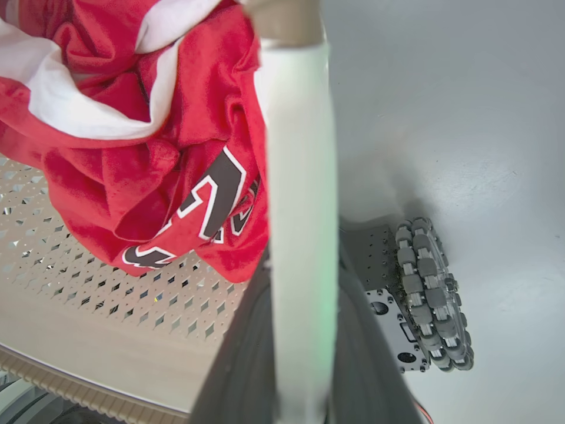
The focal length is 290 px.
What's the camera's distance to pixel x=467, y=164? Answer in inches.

approximately 14.9 in

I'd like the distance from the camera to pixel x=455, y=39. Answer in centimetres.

approximately 32.5 cm

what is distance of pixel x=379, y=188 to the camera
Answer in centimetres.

approximately 43.4 cm

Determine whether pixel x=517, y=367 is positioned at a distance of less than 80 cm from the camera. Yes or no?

yes

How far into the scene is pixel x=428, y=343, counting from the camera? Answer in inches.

approximately 11.7 in

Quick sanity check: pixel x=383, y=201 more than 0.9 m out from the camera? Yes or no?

no

